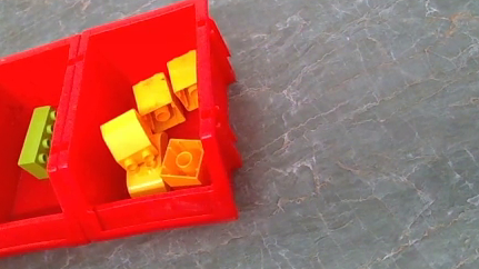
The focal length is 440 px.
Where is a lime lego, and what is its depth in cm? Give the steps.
Pixel: (37, 142)
Edges: (32, 174), (40, 106)
Apparent span = sqrt((40 - 32)^2 + (174 - 106)^2) = 68 px
Real span: about 6.7 cm
Depth = focal length * real span / apparent span = 440 * 6.7 / 68 = 43.4 cm
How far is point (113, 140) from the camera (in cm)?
34.5
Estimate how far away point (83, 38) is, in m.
0.383
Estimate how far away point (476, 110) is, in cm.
31.6
